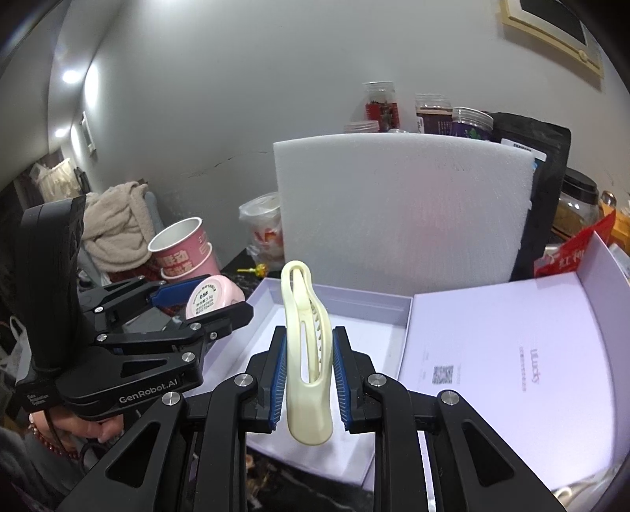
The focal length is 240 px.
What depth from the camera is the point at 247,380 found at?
0.246ft

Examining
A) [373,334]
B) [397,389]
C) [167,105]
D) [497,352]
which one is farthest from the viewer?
[167,105]

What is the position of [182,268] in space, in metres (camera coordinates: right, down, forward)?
(-0.168, -0.001, 0.287)

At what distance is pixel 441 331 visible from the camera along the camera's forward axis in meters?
0.214

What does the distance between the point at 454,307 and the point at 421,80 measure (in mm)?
382

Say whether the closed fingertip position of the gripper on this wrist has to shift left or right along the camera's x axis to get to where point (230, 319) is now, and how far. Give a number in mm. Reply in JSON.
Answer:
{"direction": "left", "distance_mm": 54}

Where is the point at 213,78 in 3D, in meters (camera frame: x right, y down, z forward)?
(-0.269, -0.528, 0.481)

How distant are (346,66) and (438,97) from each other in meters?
0.207

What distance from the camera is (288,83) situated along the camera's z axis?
1.376 feet

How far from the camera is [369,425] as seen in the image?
0.061 metres

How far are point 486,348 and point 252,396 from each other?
0.207 metres

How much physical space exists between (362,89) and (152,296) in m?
0.473

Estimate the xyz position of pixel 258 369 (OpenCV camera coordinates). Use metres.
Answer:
(-0.020, 0.038, 0.085)

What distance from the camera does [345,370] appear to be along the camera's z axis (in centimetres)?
8.2

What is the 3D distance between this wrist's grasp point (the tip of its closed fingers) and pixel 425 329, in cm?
15.8

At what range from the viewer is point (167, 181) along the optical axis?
34.39 inches

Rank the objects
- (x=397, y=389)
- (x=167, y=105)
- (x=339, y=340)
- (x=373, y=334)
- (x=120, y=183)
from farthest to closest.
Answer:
(x=120, y=183), (x=167, y=105), (x=373, y=334), (x=339, y=340), (x=397, y=389)

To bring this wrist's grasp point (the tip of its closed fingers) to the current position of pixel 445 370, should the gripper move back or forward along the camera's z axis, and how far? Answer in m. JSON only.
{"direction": "forward", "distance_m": 0.050}

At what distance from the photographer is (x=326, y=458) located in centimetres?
19.7

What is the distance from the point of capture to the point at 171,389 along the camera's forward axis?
9.5 cm

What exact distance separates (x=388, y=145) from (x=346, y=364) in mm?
228

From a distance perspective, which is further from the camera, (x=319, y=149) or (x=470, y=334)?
(x=319, y=149)

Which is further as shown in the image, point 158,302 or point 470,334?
point 470,334

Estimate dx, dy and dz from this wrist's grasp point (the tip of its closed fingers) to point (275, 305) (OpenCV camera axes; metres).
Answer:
(-0.059, 0.024, 0.266)

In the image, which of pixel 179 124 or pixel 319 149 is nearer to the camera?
pixel 319 149

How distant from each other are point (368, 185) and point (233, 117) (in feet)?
1.641

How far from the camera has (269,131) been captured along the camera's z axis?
52.3cm
